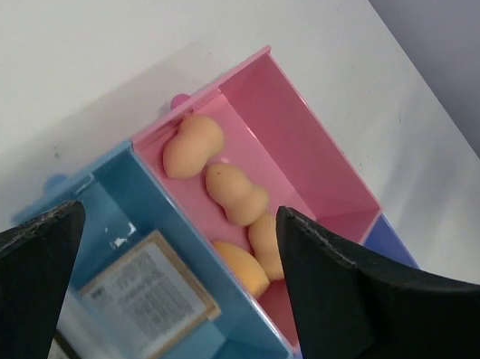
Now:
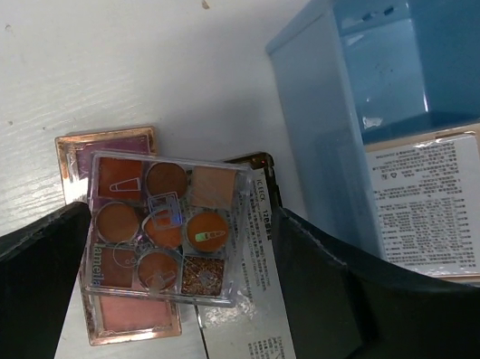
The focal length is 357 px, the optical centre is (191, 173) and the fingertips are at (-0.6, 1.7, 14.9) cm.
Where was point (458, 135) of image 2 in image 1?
[145, 245]
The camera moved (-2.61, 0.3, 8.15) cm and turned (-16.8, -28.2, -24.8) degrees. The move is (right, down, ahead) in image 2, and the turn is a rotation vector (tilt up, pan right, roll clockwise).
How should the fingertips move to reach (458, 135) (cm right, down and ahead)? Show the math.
Match in image 1: (145, 245)
Lens distortion: small
Corrected for the turn = (145, 245) rotated by (16.8, 28.2, 24.8) degrees = (318, 154)
Disparity in x = 318 - 458 = -140 px
Pixels from centre = 318 - 191 = 127 px
Depth = (focal length * move right - pixels from centre * move ahead) / disparity = (357 * (-2.61) - 127 * 8.15) / (-140) = (-931.77 - 1035.05) / (-140) = -1966.82 / (-140) = 14.0 cm
Right of the camera ~ 10.6 cm
Down from the camera ~ -1.5 cm
From the fingertips = (right, down, depth) - fingertips = (10.6, -1.5, 14.0) - (-0.6, 1.7, 14.9) = (11.2, -3.2, -0.9) cm
Would the fingertips close on that exact spot? no
